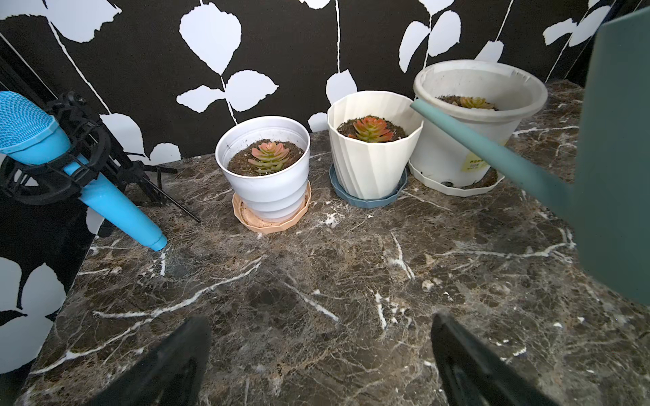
Are the gripper fingertips closer than 5 inches to the wide white pot at (272, 193)? No
